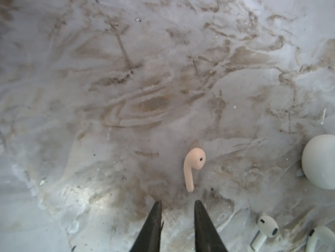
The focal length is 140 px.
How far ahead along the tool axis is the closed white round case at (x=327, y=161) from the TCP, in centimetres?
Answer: 4.3 centimetres
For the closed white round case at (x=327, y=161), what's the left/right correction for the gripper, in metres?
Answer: Right 0.141 metres
